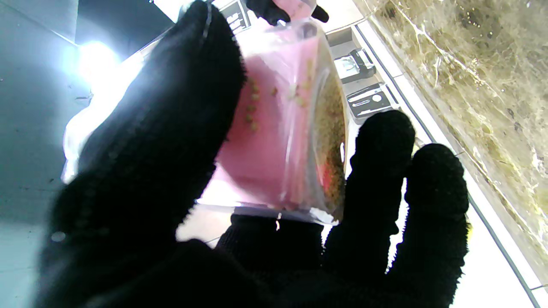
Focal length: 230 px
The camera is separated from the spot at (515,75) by 22.6cm.
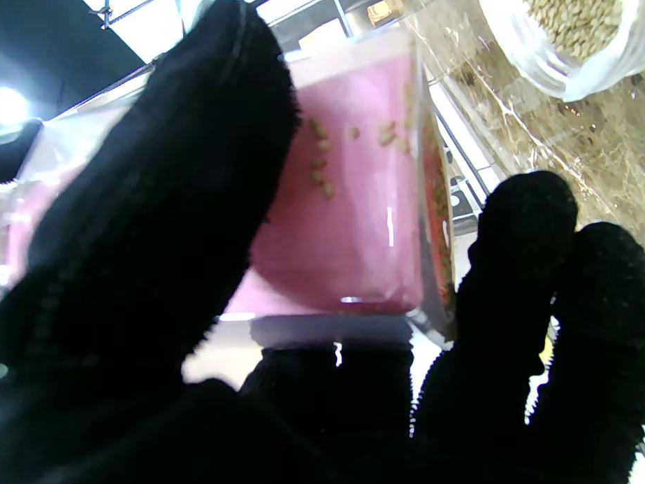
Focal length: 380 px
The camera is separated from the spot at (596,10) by 9.9cm.
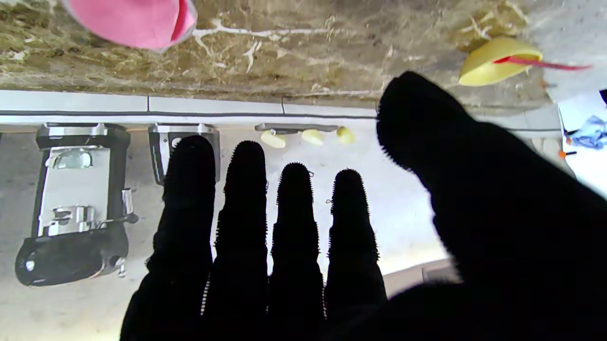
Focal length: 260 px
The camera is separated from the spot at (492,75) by 40.0cm.
